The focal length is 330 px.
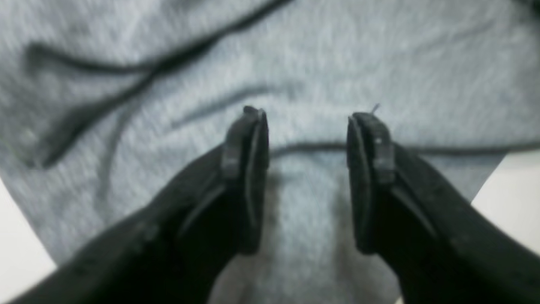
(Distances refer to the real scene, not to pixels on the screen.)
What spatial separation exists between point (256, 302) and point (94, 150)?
113 millimetres

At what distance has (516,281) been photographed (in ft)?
0.154

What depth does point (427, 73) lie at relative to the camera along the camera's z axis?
0.200m

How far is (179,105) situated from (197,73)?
2.1 cm

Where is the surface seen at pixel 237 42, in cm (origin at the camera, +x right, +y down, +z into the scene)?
(-1.8, -6.3, 19.3)

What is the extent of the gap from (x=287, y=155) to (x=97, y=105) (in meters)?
0.099

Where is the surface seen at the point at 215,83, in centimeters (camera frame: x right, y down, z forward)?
(-2.8, -3.7, 18.1)

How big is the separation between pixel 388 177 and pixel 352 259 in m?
0.110

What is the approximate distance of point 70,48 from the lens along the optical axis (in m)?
0.166

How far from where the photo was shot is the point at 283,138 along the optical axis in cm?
17.9

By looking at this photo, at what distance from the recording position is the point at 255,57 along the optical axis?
0.633 ft

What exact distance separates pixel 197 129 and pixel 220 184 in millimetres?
101

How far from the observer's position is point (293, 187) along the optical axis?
0.593ft

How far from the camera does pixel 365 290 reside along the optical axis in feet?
0.556

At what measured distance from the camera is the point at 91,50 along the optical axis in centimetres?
16.8

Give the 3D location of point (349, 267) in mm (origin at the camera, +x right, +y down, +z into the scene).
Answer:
(43, 63, 172)

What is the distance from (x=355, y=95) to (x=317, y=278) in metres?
0.108

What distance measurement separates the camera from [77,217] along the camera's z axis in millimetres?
168
